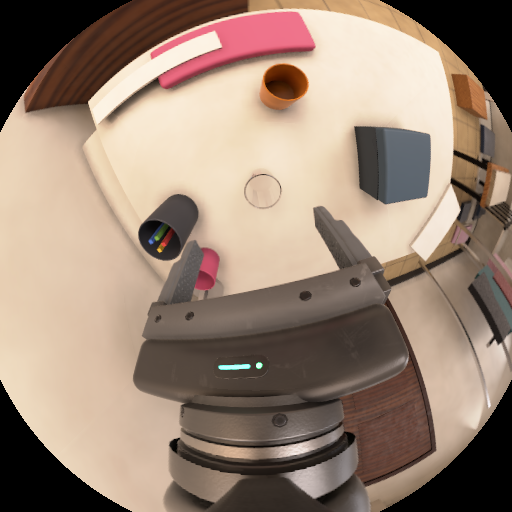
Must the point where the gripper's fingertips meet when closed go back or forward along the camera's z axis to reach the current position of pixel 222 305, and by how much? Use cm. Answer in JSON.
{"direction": "back", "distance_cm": 8.3}

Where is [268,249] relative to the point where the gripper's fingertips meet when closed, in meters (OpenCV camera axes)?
(0.037, 0.003, 0.328)

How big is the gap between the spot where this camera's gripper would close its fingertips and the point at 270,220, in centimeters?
28.1

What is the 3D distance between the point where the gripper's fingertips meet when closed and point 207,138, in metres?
0.280

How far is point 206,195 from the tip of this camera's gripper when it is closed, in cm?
27.7

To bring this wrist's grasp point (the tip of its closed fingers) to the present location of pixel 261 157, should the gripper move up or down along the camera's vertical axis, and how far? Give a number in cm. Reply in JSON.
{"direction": "up", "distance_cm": 18.8}

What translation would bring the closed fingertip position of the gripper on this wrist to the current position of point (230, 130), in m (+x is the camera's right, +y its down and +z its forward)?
(-0.051, -0.235, 0.129)

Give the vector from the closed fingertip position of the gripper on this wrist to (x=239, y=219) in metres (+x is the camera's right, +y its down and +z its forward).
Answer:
(-0.040, -0.069, 0.266)

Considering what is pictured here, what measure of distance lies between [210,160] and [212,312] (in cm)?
35.2

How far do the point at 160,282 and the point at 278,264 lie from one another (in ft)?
1.577

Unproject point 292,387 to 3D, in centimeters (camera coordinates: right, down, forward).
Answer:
(1.0, 3.7, 3.8)

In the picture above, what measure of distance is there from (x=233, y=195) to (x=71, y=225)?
46.6 centimetres

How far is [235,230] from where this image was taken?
1.440 feet

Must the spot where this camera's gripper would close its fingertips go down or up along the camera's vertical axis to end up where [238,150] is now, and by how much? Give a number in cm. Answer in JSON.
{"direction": "up", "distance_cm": 20.0}

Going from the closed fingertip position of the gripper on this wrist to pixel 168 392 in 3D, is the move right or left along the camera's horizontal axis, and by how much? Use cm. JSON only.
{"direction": "left", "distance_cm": 3.1}

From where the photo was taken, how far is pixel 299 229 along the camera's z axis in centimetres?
44.1

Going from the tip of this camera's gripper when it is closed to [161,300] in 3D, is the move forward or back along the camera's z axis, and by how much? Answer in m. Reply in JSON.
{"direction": "back", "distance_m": 0.051}

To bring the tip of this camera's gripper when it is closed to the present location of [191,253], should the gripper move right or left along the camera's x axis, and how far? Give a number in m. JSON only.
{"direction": "left", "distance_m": 0.055}

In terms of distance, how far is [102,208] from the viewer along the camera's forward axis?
38.2 centimetres

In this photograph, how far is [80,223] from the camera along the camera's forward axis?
29.5 centimetres
